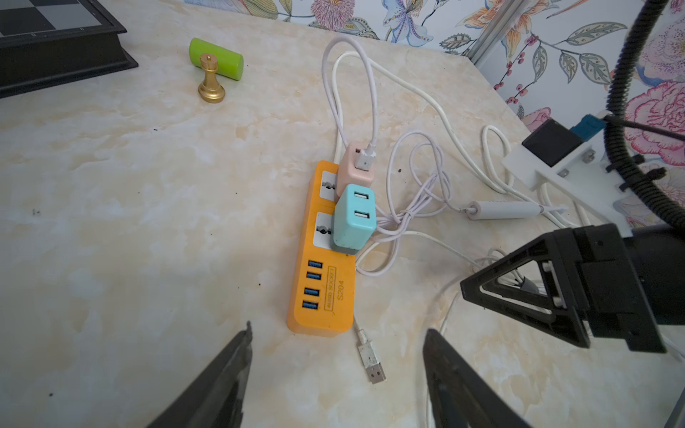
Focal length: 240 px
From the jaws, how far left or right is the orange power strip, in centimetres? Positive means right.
-1.3
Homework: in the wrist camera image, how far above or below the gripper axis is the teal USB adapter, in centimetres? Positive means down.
-0.6
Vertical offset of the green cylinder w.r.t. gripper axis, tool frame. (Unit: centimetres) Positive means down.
-10.9
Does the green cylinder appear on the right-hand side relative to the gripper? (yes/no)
No.
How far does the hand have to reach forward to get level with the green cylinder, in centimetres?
28.4
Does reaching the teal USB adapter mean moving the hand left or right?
right
